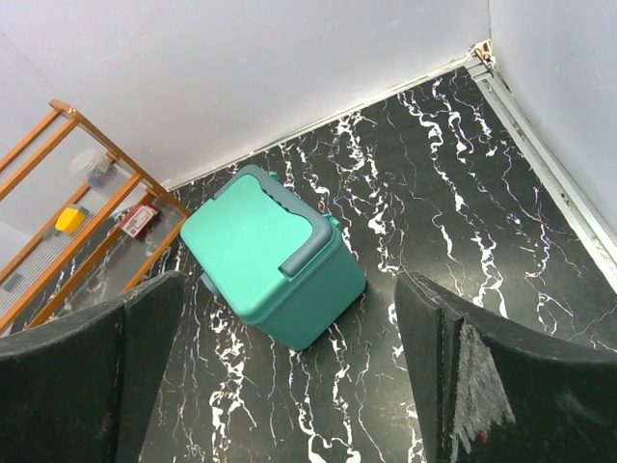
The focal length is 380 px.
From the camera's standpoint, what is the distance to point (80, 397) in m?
0.079

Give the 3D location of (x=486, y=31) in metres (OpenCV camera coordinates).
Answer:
(0.333, -0.383, 0.706)

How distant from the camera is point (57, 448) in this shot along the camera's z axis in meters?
0.073

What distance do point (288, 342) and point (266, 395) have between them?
0.298ft

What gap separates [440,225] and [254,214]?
268mm

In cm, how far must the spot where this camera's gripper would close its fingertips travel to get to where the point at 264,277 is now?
28.7

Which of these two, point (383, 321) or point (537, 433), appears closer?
point (537, 433)

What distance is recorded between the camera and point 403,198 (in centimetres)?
60.4

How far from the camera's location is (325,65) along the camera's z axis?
732 millimetres

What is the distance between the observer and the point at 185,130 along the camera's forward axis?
31.87 inches

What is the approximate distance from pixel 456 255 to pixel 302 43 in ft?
1.547

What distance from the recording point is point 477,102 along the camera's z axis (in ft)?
2.118

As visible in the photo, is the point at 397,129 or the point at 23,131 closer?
the point at 397,129

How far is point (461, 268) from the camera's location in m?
0.504

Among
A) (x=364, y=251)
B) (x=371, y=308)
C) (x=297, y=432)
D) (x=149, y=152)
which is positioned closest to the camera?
(x=297, y=432)

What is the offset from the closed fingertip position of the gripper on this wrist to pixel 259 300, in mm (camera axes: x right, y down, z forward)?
(-47, 56, 271)

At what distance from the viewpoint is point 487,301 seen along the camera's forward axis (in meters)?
0.469

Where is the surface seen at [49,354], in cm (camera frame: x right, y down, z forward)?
(-4.9, 2.2, 7.0)

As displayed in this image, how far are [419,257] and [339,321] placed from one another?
0.146 metres

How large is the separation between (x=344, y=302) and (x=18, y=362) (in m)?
0.476

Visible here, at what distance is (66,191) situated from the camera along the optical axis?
90.4 centimetres

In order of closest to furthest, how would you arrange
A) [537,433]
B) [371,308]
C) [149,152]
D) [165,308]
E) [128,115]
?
[537,433] → [165,308] → [371,308] → [128,115] → [149,152]

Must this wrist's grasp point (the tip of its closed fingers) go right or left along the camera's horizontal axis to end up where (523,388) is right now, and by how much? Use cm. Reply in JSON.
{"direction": "right", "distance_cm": 4.5}

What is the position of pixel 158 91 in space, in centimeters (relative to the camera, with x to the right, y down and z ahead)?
(-29.6, -28.2, 73.9)

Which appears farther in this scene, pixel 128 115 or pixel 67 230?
pixel 128 115

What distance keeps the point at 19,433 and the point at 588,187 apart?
23.89 inches

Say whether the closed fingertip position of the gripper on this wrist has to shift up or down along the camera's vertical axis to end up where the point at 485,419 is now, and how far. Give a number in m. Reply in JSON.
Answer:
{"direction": "down", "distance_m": 0.021}
